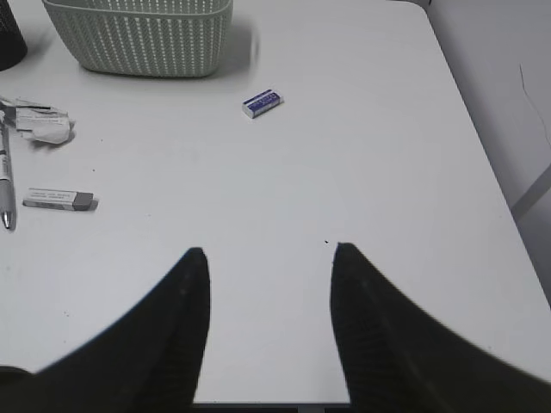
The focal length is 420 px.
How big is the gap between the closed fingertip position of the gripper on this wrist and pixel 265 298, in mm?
233

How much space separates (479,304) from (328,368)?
0.142 metres

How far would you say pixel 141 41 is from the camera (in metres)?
0.456

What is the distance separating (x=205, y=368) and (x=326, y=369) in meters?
0.090

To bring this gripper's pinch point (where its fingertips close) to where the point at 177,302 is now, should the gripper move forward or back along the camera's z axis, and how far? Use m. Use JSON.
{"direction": "back", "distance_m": 0.034}

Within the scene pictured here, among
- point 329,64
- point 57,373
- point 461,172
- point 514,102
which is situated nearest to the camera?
point 57,373

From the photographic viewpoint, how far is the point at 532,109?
0.470 metres

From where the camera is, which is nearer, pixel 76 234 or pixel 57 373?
pixel 57 373

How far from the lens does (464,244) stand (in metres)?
0.392

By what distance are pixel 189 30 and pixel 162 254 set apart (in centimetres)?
23.9

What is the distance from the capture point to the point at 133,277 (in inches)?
13.75

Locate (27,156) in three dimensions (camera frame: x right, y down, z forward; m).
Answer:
(-0.246, -0.034, 0.420)

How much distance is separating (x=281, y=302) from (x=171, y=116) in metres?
0.245

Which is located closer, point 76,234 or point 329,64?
point 76,234

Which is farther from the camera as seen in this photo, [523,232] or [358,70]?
[358,70]

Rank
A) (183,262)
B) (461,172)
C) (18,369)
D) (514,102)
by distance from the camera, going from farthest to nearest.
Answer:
1. (514,102)
2. (461,172)
3. (18,369)
4. (183,262)

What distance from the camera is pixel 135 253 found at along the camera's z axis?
1.189 ft

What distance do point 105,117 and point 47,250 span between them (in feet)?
0.543

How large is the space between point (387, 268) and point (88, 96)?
37.1cm

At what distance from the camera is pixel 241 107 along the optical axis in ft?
1.595

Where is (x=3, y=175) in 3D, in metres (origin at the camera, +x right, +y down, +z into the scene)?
(-0.259, -0.013, 0.403)

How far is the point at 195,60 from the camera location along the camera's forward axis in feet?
1.587

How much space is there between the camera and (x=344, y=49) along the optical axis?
0.575 m

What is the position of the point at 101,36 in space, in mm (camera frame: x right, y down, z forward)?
(-186, -163, 451)

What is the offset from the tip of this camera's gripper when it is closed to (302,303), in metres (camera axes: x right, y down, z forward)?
(0.022, 0.067, 0.224)

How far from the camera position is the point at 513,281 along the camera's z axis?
37.3 cm

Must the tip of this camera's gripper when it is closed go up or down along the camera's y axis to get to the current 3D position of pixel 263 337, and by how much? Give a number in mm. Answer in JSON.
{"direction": "down", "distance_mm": 88}
